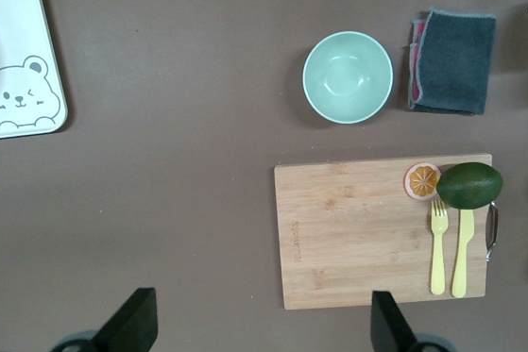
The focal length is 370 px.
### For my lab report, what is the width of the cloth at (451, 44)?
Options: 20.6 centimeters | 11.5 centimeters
11.5 centimeters

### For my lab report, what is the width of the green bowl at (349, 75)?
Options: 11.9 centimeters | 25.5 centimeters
11.9 centimeters

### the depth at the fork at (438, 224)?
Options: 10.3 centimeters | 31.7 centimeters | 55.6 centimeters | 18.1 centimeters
55.6 centimeters

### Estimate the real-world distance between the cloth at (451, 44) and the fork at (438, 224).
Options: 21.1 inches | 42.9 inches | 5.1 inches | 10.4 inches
10.4 inches

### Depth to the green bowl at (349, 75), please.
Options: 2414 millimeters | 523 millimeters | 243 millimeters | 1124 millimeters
523 millimeters

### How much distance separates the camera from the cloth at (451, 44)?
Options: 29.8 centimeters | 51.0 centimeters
51.0 centimeters

